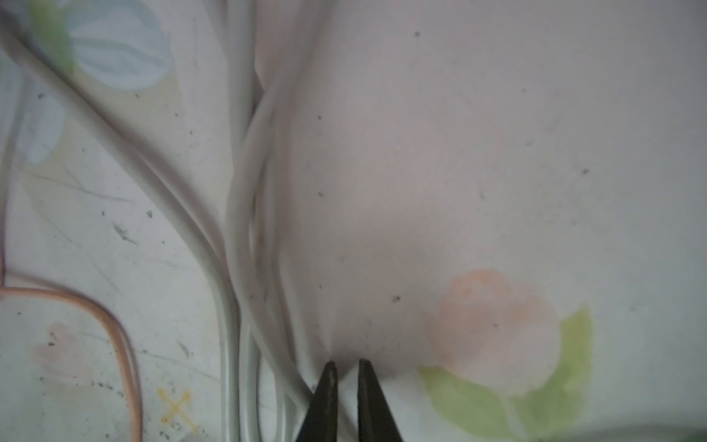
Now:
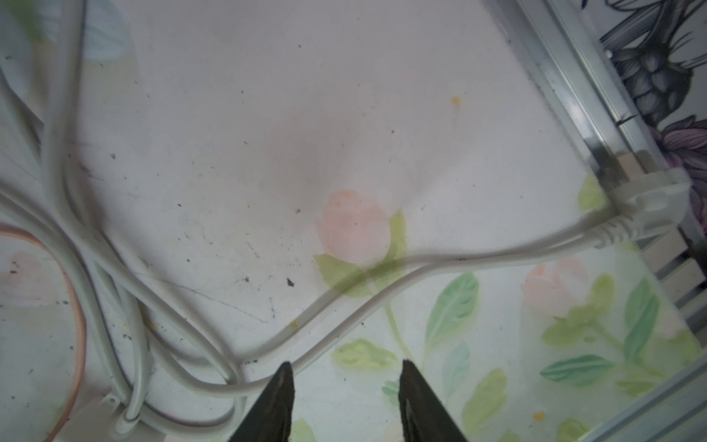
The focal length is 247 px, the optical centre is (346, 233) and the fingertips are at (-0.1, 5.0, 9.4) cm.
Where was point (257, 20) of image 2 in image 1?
out of view
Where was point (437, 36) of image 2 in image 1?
out of view
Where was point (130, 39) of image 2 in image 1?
[170, 56]
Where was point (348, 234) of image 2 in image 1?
[480, 339]
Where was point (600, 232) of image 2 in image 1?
out of view
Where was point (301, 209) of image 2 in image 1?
[402, 297]
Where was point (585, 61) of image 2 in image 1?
out of view
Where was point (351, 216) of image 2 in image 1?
[488, 311]
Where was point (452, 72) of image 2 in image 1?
out of view
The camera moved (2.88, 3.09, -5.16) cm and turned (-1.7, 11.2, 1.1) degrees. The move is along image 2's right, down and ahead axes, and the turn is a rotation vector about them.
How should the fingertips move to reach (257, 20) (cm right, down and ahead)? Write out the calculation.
In image 1: out of view, so can't triangulate
Depth by eye ≈ 12.2 cm
Right of the camera ≈ -4.4 cm
Down from the camera ≈ -9.9 cm
From the fingertips = (right, down, depth) − fingertips = (-4.4, -9.9, 12.2) − (-0.1, 5.0, 9.4) = (-4.3, -14.9, 2.8) cm
Is that point where the fingertips would close? no
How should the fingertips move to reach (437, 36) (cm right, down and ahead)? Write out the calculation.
In image 1: out of view, so can't triangulate
Depth by eye ≈ 12.6 cm
Right of the camera ≈ 4.6 cm
Down from the camera ≈ -9.4 cm
From the fingertips = (right, down, depth) − fingertips = (4.6, -9.4, 12.6) − (-0.1, 5.0, 9.4) = (4.7, -14.4, 3.2) cm
Is that point where the fingertips would close? no
